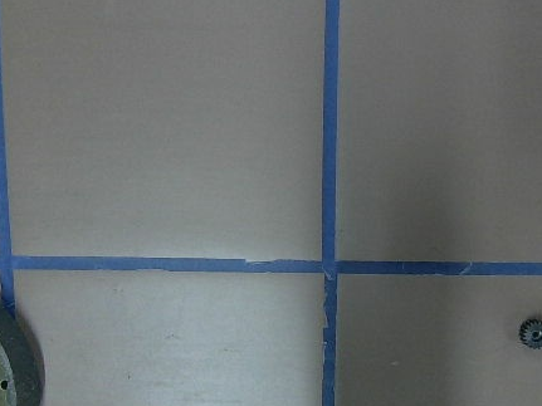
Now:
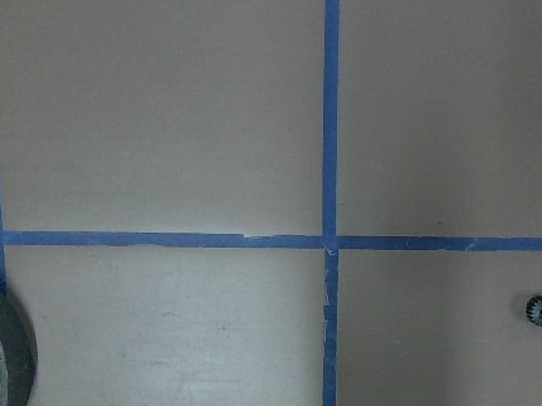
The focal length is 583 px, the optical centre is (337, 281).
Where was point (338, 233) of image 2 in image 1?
[337, 258]
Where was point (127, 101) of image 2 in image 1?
[133, 131]
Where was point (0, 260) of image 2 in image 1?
[9, 285]
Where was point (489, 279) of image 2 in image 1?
[484, 303]
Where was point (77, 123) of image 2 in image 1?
[84, 152]
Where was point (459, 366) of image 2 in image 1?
[455, 387]
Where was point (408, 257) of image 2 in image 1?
[404, 281]
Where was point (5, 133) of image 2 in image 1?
[15, 162]
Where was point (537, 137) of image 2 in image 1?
[530, 166]
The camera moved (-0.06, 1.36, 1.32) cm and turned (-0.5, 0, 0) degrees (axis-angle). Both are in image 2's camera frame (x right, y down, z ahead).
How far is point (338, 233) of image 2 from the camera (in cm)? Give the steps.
Match in image 1: (337, 258)
Lens distortion: small
With the camera's turn undone = (337, 258) rotated by (0.5, 0, 0) degrees = (337, 253)
Parallax in y = 253 − 233 = 20 px
Pixels from centre = 253 − 281 = -28 px
Depth = (focal length × move down − pixels from centre × move ahead) / parallax = (583 × 1.36 − (-28) × 1.32) / 20 = (792.88 − (-36.96)) / 20 = 829.84 / 20 = 41.5 cm
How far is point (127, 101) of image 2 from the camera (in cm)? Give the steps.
Match in image 1: (133, 131)
Lens distortion: small
With the camera's turn undone = (133, 131) rotated by (0.5, 0, 0) degrees = (133, 126)
Parallax in y = 126 − 101 = 25 px
Pixels from centre = 126 − 281 = -155 px
Depth = (focal length × move down − pixels from centre × move ahead) / parallax = (583 × 1.36 − (-155) × 1.32) / 25 = (792.88 − (-204.6)) / 25 = 997.48 / 25 = 39.9 cm
